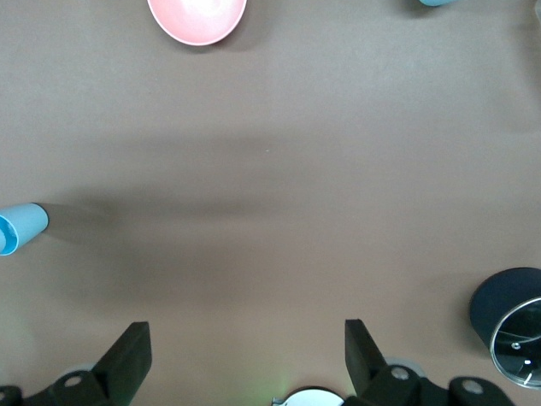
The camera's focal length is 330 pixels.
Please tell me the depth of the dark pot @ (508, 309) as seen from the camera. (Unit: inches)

Roughly 19.1 in.

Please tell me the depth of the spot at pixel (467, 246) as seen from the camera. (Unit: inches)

Roughly 21.4 in.

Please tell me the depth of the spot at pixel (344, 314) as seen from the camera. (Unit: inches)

Roughly 24.0 in.

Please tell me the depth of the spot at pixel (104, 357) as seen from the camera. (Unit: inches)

Roughly 4.6 in.

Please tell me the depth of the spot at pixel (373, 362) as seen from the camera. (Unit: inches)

Roughly 4.5 in.

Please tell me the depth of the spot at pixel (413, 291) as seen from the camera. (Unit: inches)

Roughly 22.9 in.

